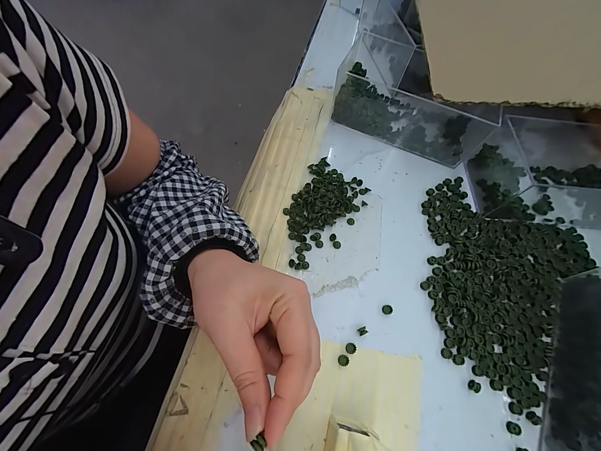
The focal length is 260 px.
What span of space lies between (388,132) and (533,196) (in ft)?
0.605

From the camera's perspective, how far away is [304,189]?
284 millimetres

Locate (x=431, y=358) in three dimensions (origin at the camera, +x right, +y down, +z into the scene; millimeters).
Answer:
(116, 118, 226)

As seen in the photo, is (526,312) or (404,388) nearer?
(404,388)

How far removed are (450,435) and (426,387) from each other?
0.035m

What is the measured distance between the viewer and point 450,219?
0.283 meters

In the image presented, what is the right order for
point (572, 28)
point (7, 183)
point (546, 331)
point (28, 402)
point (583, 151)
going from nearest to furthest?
point (7, 183) → point (28, 402) → point (546, 331) → point (572, 28) → point (583, 151)

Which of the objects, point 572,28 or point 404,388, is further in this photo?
point 572,28

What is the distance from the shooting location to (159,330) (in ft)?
1.069

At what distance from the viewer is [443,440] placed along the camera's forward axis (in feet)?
0.660

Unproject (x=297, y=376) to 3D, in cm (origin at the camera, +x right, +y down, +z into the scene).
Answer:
(-0.2, 8.2, 13.9)

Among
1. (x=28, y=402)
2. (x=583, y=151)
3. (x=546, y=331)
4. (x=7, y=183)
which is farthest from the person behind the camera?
(x=583, y=151)

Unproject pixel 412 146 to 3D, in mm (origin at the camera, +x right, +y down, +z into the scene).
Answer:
(143, -101, 325)

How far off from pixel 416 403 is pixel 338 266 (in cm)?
12.9

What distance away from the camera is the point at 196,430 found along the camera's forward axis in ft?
0.629

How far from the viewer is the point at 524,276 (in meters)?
0.257

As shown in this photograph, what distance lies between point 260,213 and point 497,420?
0.271 m

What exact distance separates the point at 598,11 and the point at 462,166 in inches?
7.72

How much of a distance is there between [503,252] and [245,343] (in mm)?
273

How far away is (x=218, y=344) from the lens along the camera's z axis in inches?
6.20

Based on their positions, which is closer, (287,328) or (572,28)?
(287,328)

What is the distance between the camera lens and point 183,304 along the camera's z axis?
21.6 cm

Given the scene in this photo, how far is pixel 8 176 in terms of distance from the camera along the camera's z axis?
0.144 metres
